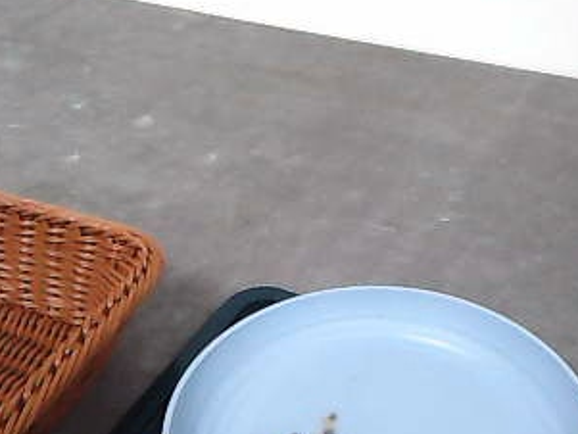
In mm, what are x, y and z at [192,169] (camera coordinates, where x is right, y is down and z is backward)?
(-70, -34, -636)

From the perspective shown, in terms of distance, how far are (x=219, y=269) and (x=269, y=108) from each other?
0.682 ft

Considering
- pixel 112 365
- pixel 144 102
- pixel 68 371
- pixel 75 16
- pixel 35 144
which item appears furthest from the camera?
pixel 75 16

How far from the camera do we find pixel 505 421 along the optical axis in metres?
0.410

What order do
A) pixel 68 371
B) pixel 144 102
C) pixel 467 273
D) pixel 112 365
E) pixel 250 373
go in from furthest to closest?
pixel 144 102 > pixel 467 273 > pixel 112 365 > pixel 250 373 > pixel 68 371

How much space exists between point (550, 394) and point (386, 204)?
21.1cm

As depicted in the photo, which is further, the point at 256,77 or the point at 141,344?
the point at 256,77

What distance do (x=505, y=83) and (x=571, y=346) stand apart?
1.025 feet

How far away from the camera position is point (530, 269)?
20.65 inches

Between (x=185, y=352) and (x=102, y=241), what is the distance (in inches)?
2.97

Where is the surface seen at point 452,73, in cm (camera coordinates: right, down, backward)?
(13.8, -12.0, -74.0)

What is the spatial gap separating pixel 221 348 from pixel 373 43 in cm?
44.0

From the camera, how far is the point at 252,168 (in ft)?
2.084

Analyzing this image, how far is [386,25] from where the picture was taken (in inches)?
30.97

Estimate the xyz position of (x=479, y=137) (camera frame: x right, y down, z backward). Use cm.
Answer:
(14.3, -6.0, -65.4)

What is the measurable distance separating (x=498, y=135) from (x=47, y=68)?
0.397 m

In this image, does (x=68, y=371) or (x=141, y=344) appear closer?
(x=68, y=371)

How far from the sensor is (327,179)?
61.6cm

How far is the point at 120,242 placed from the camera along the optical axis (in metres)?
0.463

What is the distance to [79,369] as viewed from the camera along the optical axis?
15.55 inches

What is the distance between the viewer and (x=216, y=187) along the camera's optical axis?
615 millimetres

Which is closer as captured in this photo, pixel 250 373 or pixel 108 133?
pixel 250 373

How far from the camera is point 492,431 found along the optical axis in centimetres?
40.7
